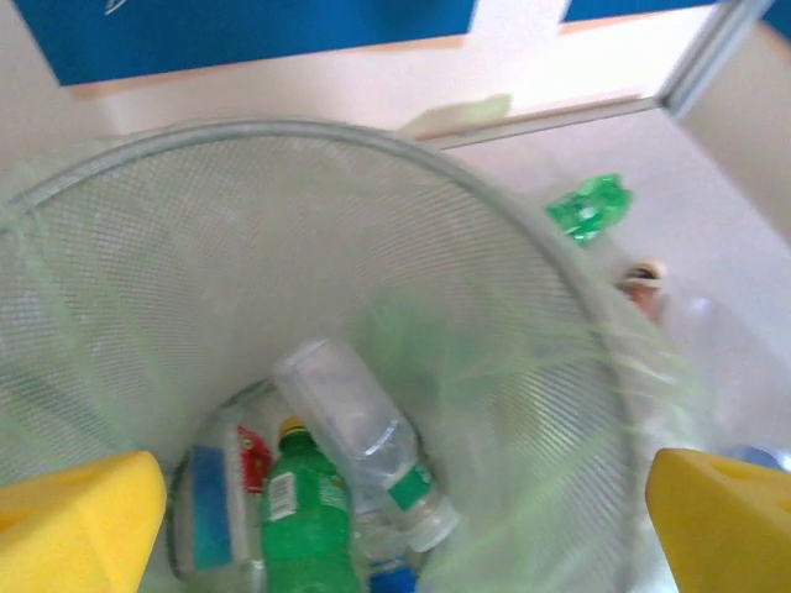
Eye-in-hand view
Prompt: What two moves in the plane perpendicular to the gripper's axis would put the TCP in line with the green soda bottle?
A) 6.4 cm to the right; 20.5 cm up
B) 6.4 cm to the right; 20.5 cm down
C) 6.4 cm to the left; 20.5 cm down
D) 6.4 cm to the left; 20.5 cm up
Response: C) 6.4 cm to the left; 20.5 cm down

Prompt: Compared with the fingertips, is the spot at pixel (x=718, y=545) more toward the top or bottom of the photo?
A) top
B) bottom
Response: B) bottom

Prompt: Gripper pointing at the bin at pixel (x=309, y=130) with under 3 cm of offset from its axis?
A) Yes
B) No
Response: B) No

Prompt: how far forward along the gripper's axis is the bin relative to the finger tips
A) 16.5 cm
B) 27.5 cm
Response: A) 16.5 cm

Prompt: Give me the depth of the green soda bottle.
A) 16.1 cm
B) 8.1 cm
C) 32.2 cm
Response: C) 32.2 cm

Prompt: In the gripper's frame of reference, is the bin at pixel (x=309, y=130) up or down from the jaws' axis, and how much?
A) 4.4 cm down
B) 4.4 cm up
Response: B) 4.4 cm up

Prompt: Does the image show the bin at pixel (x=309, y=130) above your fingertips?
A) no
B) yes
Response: B) yes

